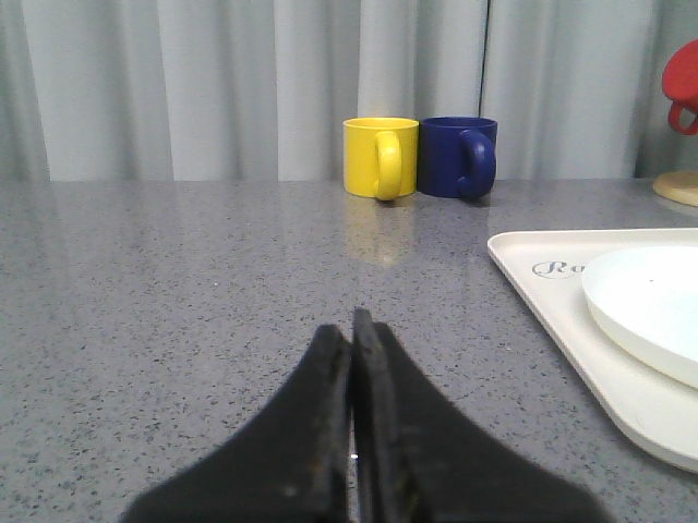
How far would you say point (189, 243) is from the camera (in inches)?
18.52

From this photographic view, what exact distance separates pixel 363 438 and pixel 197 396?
18.7 cm

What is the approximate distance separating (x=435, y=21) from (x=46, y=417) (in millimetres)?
579

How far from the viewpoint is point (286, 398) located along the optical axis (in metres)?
0.086

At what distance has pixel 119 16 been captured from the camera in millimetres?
653

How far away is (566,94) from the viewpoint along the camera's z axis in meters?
0.669

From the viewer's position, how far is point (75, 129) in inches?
26.58

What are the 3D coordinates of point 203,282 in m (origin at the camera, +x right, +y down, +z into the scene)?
(-0.108, 0.033, 0.394)

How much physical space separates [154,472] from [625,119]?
66.3 cm

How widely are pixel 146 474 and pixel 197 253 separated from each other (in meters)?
0.251

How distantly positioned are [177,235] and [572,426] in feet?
1.211

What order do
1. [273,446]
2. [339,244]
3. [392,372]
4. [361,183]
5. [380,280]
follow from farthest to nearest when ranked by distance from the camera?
[361,183]
[339,244]
[380,280]
[392,372]
[273,446]

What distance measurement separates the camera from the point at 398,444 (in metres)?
0.071

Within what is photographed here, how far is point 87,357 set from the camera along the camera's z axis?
0.986 feet

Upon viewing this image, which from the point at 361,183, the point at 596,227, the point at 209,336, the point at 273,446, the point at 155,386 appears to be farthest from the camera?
the point at 361,183

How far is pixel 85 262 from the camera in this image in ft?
1.423

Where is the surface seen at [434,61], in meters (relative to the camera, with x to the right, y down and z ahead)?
(0.104, -0.217, 0.661)

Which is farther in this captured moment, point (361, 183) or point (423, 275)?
point (361, 183)

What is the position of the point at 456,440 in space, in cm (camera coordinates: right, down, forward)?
(1.4, 2.7, 7.1)

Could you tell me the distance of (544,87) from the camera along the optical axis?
67.2cm

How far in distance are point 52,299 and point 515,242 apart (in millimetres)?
355

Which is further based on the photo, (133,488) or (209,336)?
(209,336)

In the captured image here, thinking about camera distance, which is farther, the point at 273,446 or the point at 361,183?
the point at 361,183
